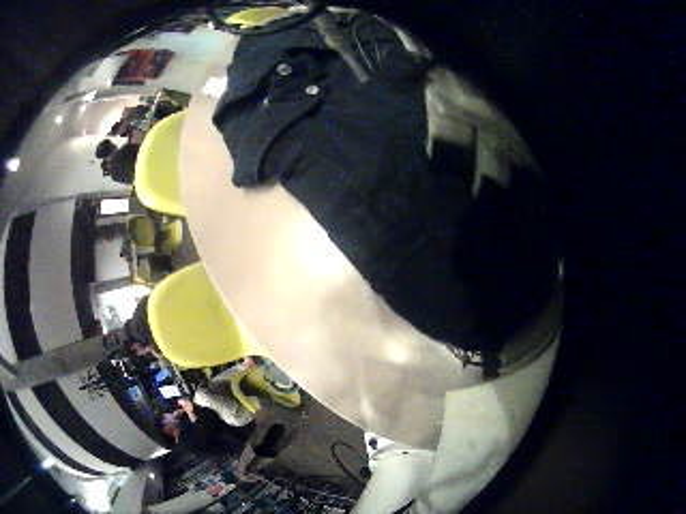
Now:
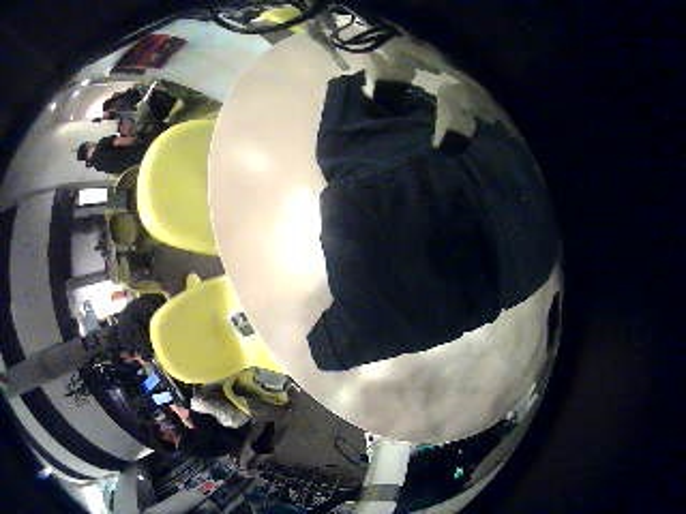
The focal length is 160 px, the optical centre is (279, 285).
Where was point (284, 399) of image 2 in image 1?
[295, 401]
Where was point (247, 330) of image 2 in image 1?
hidden
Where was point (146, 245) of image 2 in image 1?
[166, 248]
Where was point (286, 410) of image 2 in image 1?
[296, 412]
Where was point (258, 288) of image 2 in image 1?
[205, 206]
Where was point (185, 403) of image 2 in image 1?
[190, 397]
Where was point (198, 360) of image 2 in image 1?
[194, 342]
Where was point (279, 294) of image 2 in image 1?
[218, 201]
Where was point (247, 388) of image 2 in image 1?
[257, 386]
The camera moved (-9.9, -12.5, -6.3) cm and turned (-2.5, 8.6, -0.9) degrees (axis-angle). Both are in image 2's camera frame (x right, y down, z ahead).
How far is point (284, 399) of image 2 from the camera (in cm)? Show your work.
Match in image 1: (295, 401)
Lens distortion: too large to triangulate
Depth ≈ 136.5 cm
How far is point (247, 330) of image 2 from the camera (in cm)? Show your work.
Match in image 1: hidden, so can't triangulate
Depth ≈ 72.8 cm
